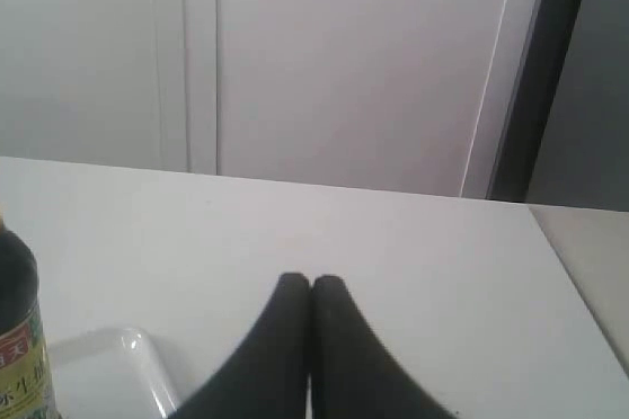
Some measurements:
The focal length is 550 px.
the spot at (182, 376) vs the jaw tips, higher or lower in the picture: Lower
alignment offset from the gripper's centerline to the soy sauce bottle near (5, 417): 16.7 cm left / 16.5 cm down
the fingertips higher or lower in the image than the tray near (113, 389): Higher
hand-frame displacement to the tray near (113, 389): 14.7 cm left / 23.4 cm down / 24.2 cm forward
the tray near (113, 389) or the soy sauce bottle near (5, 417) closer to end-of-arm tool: The soy sauce bottle
